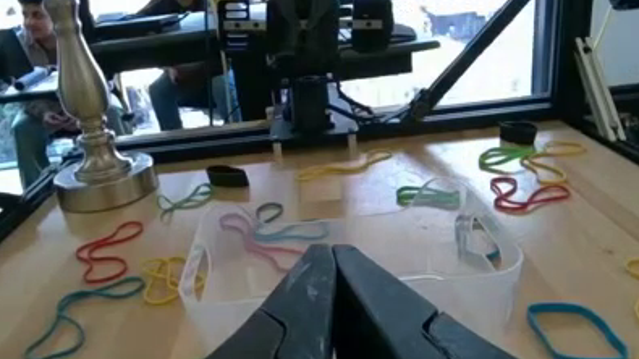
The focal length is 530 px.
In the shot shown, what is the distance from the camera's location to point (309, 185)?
2.073ft

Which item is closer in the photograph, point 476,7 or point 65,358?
point 65,358

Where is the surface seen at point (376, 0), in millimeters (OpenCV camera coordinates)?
(59, -191, 565)

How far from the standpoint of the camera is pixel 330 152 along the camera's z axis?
28.75 inches

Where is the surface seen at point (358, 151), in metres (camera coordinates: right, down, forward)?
(0.052, -0.039, 0.727)

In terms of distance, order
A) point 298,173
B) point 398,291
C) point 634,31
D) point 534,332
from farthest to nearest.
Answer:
point 634,31, point 298,173, point 534,332, point 398,291

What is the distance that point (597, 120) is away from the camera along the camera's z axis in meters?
0.668

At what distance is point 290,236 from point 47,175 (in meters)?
0.399

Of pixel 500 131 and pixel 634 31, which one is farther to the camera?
pixel 634 31

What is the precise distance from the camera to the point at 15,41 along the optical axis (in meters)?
1.850

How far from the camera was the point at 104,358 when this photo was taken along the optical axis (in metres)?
0.365

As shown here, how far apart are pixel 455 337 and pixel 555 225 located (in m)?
0.458

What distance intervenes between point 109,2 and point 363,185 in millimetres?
1808

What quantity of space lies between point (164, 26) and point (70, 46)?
15.81 inches

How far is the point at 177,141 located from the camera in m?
0.787

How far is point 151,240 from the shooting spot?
0.530 meters

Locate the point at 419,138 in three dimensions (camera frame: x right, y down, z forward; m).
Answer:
(0.141, -0.059, 0.756)

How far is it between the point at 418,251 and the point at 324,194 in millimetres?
166

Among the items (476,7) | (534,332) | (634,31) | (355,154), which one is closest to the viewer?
(534,332)

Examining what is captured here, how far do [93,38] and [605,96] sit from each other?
846mm

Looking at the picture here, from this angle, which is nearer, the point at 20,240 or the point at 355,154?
the point at 20,240

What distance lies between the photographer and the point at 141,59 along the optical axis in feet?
2.962

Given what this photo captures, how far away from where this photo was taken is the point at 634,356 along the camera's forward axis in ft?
1.073
